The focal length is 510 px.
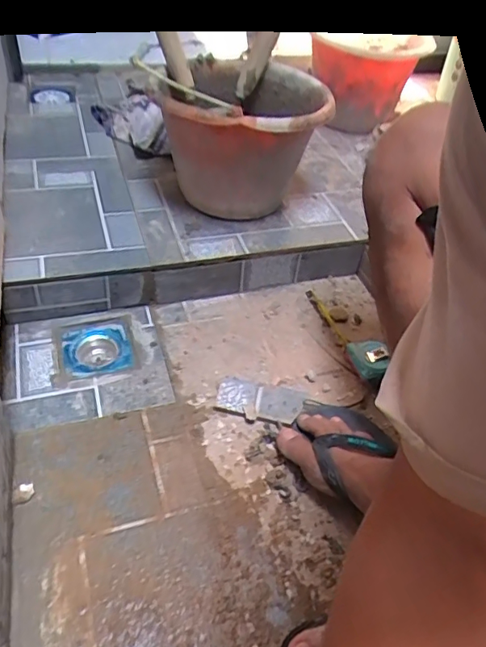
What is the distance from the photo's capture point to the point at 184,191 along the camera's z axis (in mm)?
961

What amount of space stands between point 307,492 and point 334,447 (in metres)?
0.07

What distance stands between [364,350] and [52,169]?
68.3 cm

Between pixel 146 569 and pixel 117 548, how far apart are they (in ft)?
0.13

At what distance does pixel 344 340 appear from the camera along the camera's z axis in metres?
0.82

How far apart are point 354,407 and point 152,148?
0.70m

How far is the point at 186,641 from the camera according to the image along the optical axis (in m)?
0.50

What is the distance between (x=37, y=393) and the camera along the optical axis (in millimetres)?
701

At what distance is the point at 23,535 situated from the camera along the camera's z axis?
0.56 metres

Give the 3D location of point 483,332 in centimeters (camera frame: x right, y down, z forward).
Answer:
(10.8, 0.4, 22.9)

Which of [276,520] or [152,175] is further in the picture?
[152,175]

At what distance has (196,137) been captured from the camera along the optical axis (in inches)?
34.40

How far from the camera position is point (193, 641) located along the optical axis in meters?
0.50

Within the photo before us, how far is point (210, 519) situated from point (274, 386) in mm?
217

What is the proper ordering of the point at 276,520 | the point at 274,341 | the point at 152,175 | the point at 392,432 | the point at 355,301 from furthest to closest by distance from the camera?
1. the point at 152,175
2. the point at 355,301
3. the point at 274,341
4. the point at 392,432
5. the point at 276,520

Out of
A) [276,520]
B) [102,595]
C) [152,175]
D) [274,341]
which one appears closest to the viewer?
[102,595]

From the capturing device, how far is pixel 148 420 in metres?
0.68

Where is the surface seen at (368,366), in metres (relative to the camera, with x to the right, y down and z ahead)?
(0.184, 0.063, 0.749)

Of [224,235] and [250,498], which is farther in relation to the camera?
[224,235]

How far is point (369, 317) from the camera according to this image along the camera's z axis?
2.852 ft

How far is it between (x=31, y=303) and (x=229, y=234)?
1.121 feet

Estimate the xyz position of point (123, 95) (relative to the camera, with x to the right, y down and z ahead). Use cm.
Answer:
(-33.6, -63.9, 143.1)

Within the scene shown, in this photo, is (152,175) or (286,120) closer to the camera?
(286,120)
